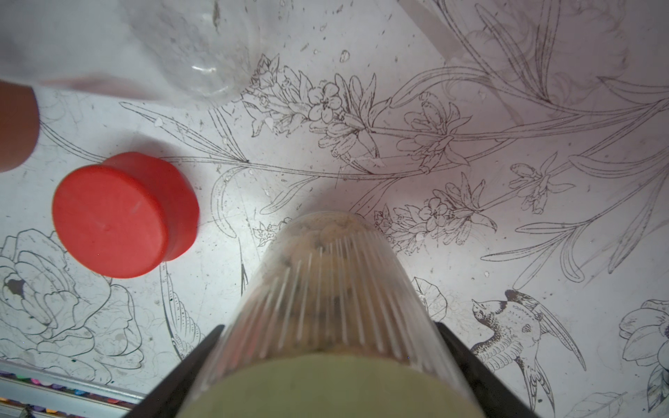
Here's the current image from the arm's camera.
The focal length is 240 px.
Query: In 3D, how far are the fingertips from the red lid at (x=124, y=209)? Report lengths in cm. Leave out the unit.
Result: 13.0
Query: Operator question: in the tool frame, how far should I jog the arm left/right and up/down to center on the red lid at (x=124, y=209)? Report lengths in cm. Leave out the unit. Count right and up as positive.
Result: -11.5, 2.7
